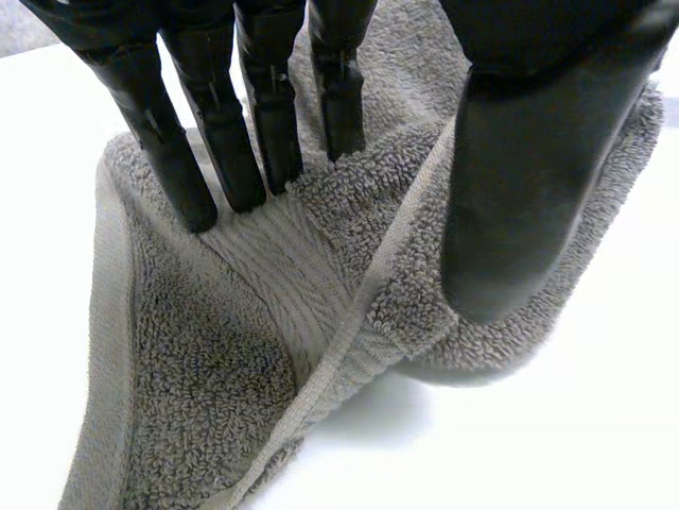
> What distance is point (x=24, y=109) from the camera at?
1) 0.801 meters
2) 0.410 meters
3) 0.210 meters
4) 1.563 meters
2
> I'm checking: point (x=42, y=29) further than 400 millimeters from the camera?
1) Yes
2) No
1
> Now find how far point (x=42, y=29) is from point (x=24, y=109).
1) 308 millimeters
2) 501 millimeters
1
